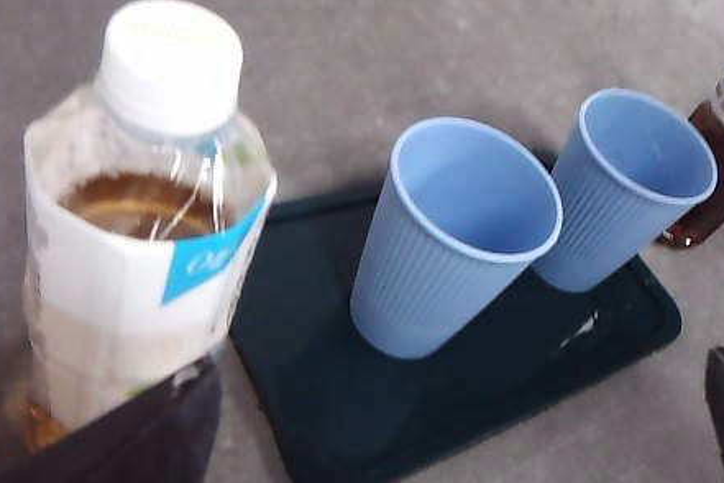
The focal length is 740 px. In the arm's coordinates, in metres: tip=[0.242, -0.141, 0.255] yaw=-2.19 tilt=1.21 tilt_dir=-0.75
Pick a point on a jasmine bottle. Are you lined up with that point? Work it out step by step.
Jasmine bottle: pixel (133, 227)
Where the gripper would land if lowered straight down: below the picture
Gap right in the picture ≈ -0.070 m
Gap up in the picture ≈ 0.061 m
Picture right, in the arm's axes = (cos(yaw), sin(yaw)) = (cos(-2.19), sin(-2.19)) = (-0.580, -0.814)
Picture up, in the arm's axes = (-sin(yaw), cos(yaw)) = (0.814, -0.580)
Move = gap right × picture right + gap up × picture up = -0.070 × (-0.580, -0.814) + 0.061 × (0.814, -0.580) = (0.090, 0.022) m
Target = tip + move = (0.242, -0.141) + (0.090, 0.022) = (0.332, -0.119) m
Distance to move = √(0.090² + 0.022²) = 0.093 m
Lined up (within 0.02 m)? 0.093 ≥ 0.02, so no
